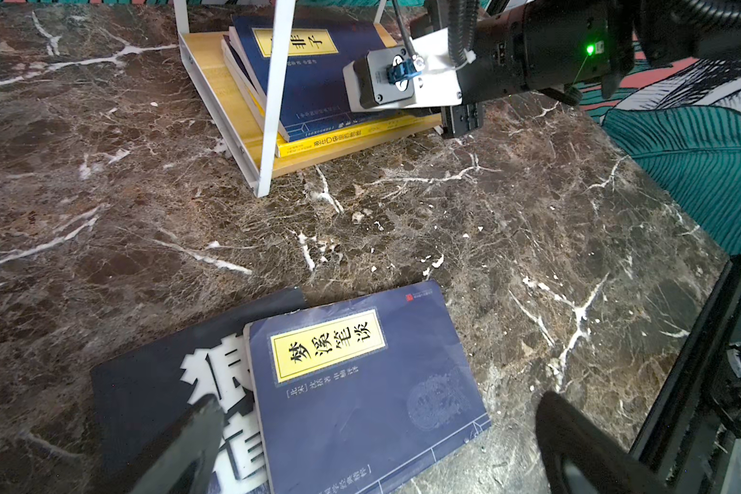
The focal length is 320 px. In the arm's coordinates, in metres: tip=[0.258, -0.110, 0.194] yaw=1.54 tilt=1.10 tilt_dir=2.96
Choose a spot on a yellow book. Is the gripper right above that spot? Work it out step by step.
Yellow book: at (339, 139)
Going straight down, the gripper lands at: (305, 444)
Gap right in the picture ≈ 0.002 m
Gap up in the picture ≈ 0.257 m
Picture right, in the arm's axes = (cos(yaw), sin(yaw)) = (cos(1.54), sin(1.54)) = (0.031, 1.000)
Picture up, in the arm's axes = (-sin(yaw), cos(yaw)) = (-1.000, 0.031)
Move = gap right × picture right + gap up × picture up = 0.002 × (0.031, 1.000) + 0.257 × (-1.000, 0.031) = (-0.257, 0.010) m
Target = tip + move = (0.258, -0.110) + (-0.257, 0.010) = (0.001, -0.100) m
Length of the move = √((-0.257)² + 0.010²) = 0.257 m
Lined up (within 0.02 m)? 0.257 ≥ 0.02, so no
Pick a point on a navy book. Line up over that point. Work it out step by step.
Navy book: at (315, 77)
Going straight down, the gripper lands at: (305, 444)
Gap right in the picture ≈ -0.032 m (measured parallel to the ground, though from here the point appears right of the landing spot)
Gap up in the picture ≈ 0.301 m
Picture right, in the arm's axes = (cos(yaw), sin(yaw)) = (cos(1.54), sin(1.54)) = (0.031, 1.000)
Picture up, in the arm's axes = (-sin(yaw), cos(yaw)) = (-1.000, 0.031)
Move = gap right × picture right + gap up × picture up = -0.032 × (0.031, 1.000) + 0.301 × (-1.000, 0.031) = (-0.302, -0.023) m
Target = tip + move = (0.258, -0.110) + (-0.302, -0.023) = (-0.044, -0.133) m
Length of the move = √((-0.302)² + (-0.023)²) = 0.303 m
Lined up before moving (within 0.02 m)? 0.303 ≥ 0.02, so no
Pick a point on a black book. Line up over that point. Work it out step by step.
Black book: at (151, 385)
Going straight down, the gripper lands at: (305, 444)
Gap right in the picture ≈ -0.104 m
Gap up in the picture ≈ 0.031 m
Picture right, in the arm's axes = (cos(yaw), sin(yaw)) = (cos(1.54), sin(1.54)) = (0.031, 1.000)
Picture up, in the arm's axes = (-sin(yaw), cos(yaw)) = (-1.000, 0.031)
Move = gap right × picture right + gap up × picture up = -0.104 × (0.031, 1.000) + 0.031 × (-1.000, 0.031) = (-0.034, -0.103) m
Target = tip + move = (0.258, -0.110) + (-0.034, -0.103) = (0.224, -0.213) m
Length of the move = √((-0.034)² + (-0.103)²) = 0.108 m
Lined up before moving (within 0.02 m)? 0.108 ≥ 0.02, so no
